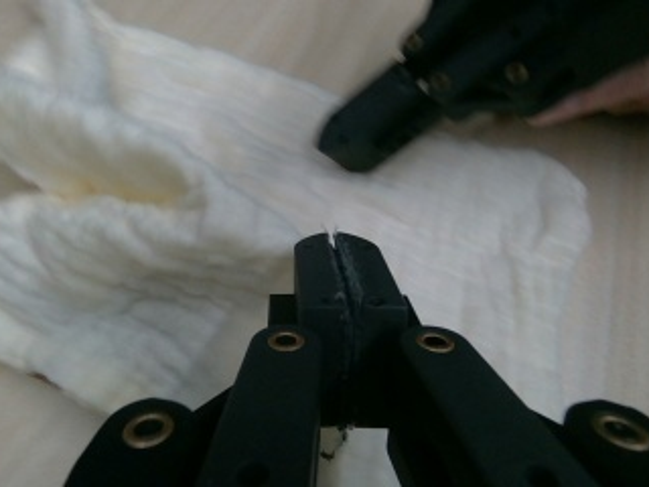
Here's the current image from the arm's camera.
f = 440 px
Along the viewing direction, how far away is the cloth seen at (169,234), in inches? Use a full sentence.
The camera is separated from the cloth seen at (169,234) by 4.2 in.
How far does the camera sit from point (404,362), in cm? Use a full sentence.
The distance between the lens and point (404,362) is 7.1 cm.
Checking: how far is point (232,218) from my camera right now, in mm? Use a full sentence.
The distance between the lens and point (232,218) is 111 mm.
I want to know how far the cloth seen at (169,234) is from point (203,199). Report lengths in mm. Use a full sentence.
The Euclidean distance from the cloth seen at (169,234) to point (203,199) measures 12 mm.
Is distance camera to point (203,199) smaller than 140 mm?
Yep
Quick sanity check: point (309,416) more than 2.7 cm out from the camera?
Yep
